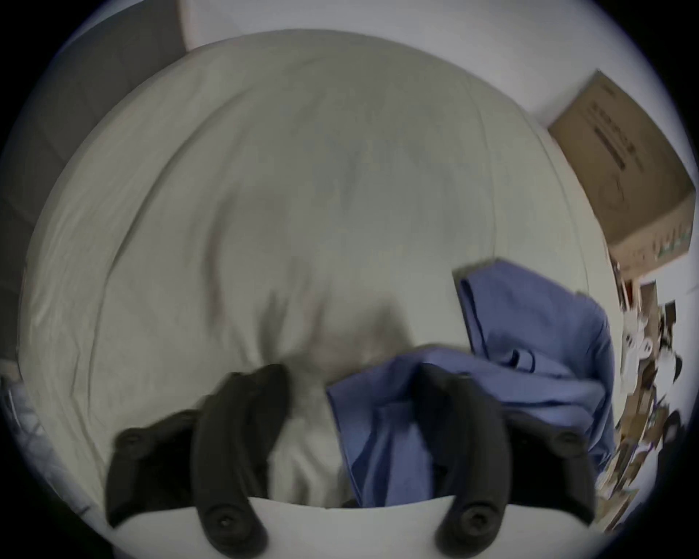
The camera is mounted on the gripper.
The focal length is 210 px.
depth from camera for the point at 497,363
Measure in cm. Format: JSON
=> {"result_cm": 10.4}
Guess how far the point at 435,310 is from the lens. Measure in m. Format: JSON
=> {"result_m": 0.105}
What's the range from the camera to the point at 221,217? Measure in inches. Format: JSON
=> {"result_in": 3.9}
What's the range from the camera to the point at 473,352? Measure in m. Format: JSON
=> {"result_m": 0.103}
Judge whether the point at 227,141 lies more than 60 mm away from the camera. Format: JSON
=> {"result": true}
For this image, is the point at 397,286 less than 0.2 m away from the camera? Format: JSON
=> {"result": true}
